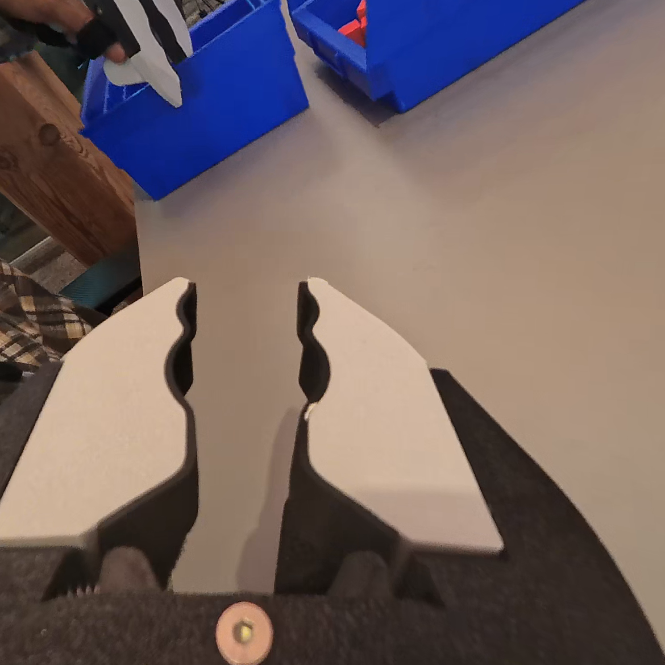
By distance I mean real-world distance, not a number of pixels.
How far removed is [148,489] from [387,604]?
0.04 m

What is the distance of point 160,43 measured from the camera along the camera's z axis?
13.71 inches

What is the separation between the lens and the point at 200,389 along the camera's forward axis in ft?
0.98

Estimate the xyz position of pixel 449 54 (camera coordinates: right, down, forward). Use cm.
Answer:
(8.1, -20.9, 35.9)

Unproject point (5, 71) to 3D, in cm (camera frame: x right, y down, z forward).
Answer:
(-50.1, -39.9, 60.2)

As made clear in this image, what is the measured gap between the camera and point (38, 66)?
2.294ft

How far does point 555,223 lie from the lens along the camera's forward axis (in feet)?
0.91

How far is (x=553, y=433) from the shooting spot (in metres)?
0.22

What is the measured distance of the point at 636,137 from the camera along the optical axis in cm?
29.1

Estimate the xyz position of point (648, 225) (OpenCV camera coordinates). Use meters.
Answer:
(0.149, -0.054, 0.258)

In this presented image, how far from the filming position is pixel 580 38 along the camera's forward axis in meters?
0.36

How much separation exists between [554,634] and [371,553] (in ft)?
0.07

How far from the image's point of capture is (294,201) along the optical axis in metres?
0.37

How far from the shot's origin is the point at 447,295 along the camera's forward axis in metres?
0.28
